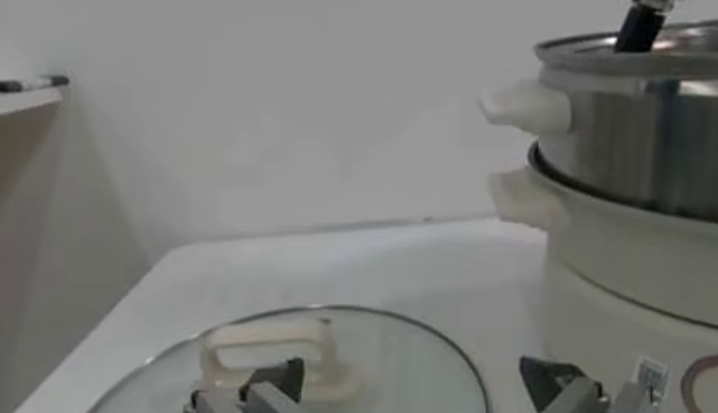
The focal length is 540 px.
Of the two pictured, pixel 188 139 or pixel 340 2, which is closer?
pixel 340 2

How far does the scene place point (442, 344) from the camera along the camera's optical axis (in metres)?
0.42

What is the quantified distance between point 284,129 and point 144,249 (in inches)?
9.78

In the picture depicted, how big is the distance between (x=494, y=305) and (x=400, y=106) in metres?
0.27

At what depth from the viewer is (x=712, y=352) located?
0.25m

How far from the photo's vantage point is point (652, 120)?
9.66 inches

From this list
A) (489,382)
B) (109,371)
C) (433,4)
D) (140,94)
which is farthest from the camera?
(140,94)

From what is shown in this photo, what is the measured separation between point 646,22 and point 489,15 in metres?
0.29

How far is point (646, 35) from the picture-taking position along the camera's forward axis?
32.9 centimetres

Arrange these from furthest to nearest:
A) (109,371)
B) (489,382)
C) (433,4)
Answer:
(433,4)
(109,371)
(489,382)

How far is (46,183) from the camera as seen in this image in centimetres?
69.1

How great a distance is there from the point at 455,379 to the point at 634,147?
0.20m

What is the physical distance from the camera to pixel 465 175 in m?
0.66

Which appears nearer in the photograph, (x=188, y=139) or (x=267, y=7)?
(x=267, y=7)

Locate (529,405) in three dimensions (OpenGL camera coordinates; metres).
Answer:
(0.113, -0.132, -0.346)

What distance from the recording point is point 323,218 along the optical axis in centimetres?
68.9

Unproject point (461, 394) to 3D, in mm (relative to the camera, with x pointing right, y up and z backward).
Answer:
(71, -129, -361)

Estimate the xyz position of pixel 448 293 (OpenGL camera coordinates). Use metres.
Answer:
(0.085, -0.083, -0.504)

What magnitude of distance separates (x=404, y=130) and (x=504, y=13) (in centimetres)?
16.8

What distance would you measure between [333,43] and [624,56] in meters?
0.41

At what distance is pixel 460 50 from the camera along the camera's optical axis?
0.61 m

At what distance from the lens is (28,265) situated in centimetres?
72.8

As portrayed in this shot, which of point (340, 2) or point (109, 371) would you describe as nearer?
point (109, 371)
